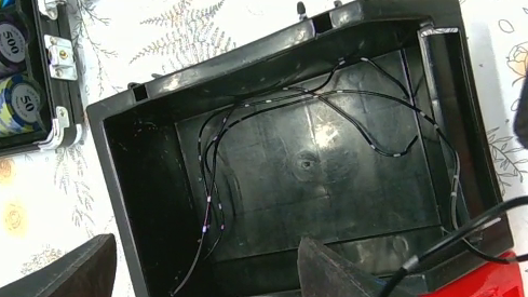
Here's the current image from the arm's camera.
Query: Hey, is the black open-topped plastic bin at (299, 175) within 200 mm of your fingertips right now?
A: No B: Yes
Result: B
